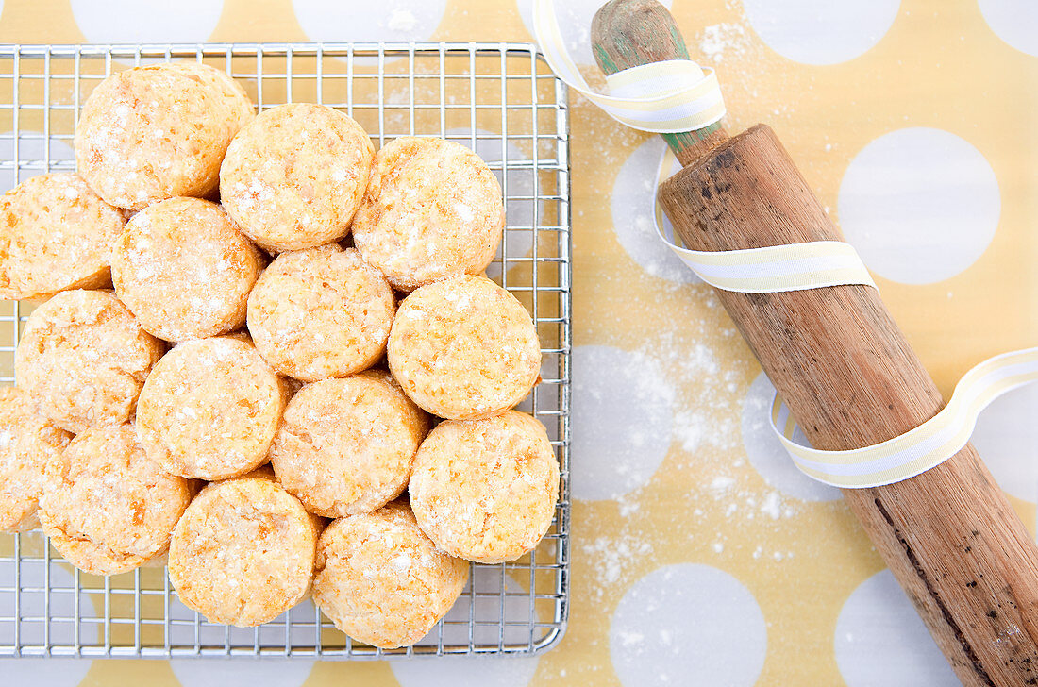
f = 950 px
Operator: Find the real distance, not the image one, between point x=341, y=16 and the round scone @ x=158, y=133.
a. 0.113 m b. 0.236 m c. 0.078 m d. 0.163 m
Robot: a.
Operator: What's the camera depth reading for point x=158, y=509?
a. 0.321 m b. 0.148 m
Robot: a.
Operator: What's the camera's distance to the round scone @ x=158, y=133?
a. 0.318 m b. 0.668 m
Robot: a.
